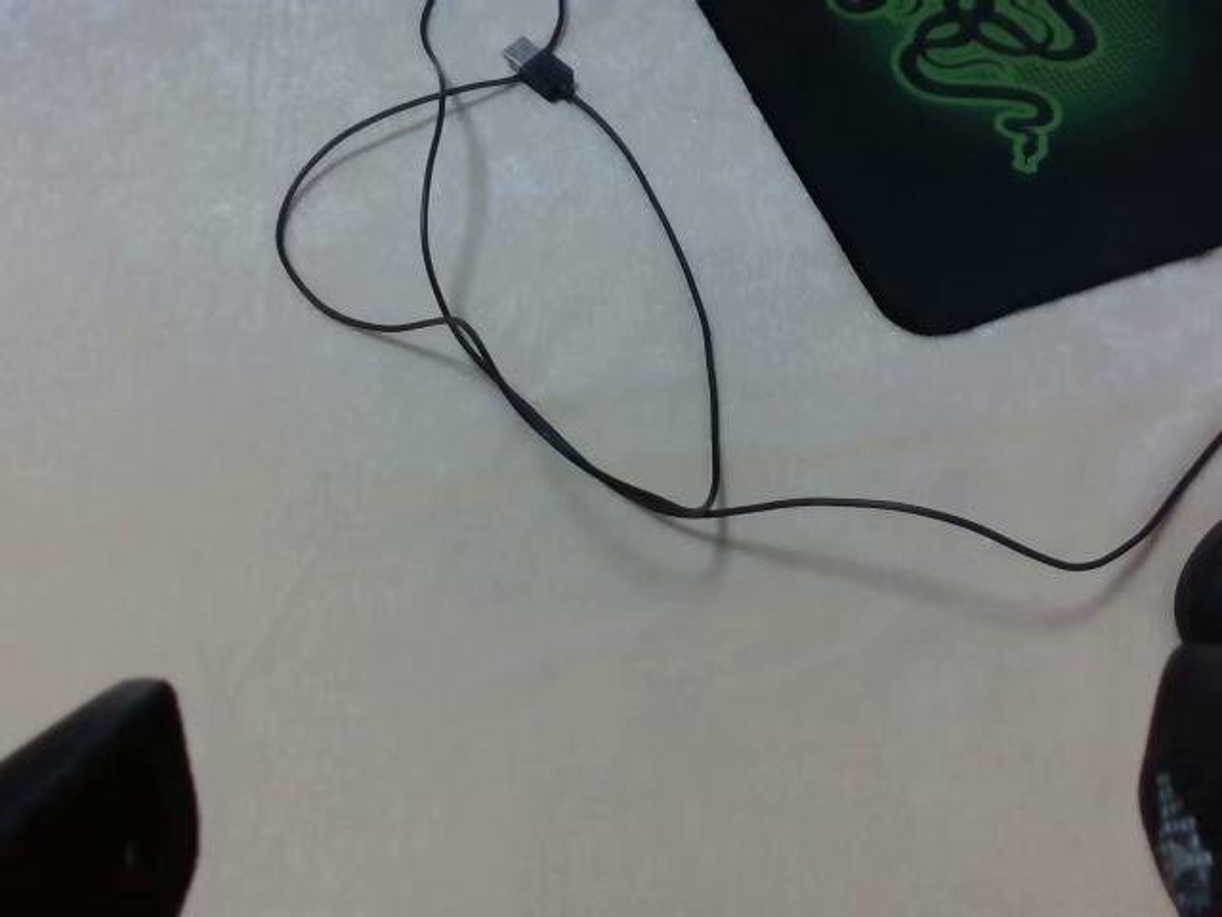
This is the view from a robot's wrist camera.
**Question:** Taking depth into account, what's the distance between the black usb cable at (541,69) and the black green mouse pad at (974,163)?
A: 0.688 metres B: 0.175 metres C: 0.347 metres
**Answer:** B

